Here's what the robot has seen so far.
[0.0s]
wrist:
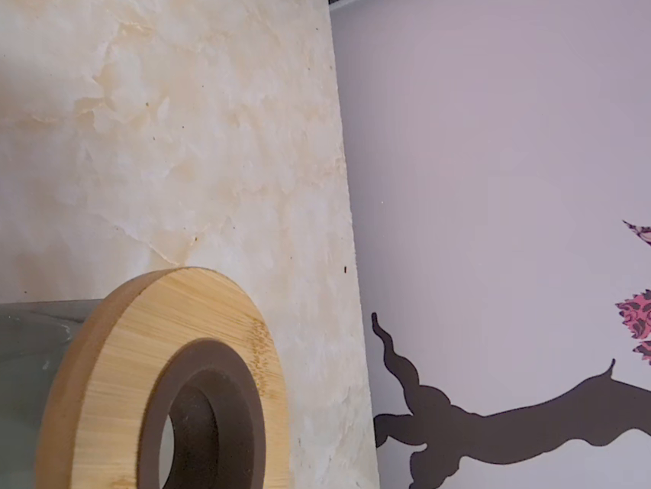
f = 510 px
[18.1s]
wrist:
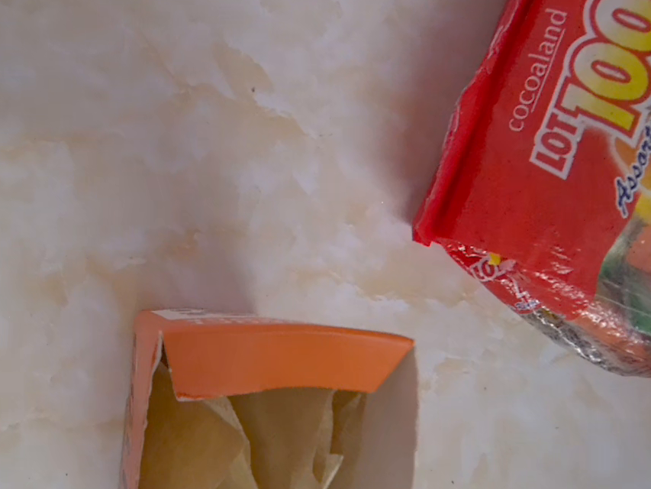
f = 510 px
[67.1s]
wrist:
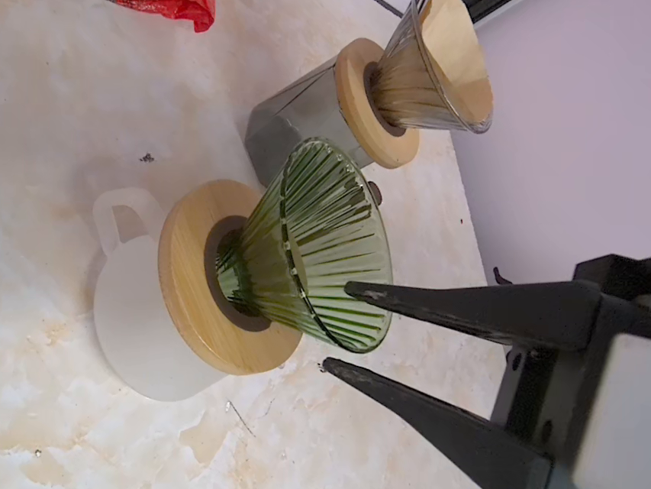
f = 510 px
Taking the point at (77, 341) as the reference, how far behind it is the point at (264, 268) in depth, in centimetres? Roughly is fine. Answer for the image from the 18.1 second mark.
3 centimetres
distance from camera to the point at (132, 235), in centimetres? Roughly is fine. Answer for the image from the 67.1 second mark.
33 centimetres
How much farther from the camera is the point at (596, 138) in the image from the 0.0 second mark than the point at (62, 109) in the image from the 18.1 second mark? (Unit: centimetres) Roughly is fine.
39 centimetres
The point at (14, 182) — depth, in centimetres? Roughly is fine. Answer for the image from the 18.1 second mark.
18 centimetres
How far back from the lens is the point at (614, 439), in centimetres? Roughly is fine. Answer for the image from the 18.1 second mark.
27 centimetres
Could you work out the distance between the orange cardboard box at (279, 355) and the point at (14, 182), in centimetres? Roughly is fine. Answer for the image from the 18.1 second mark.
14 centimetres
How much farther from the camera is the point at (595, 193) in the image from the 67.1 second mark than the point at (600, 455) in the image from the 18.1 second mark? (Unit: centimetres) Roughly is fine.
54 centimetres
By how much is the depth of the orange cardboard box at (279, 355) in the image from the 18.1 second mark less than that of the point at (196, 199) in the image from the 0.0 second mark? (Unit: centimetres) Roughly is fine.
22 centimetres
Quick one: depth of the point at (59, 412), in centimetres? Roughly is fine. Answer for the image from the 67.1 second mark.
26 centimetres
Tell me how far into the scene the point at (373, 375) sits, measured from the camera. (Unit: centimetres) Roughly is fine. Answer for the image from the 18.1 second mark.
11 centimetres
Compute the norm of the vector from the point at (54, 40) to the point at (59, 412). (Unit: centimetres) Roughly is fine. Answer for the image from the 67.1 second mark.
23 centimetres
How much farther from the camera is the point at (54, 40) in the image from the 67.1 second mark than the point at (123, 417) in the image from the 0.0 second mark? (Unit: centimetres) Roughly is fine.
22 centimetres
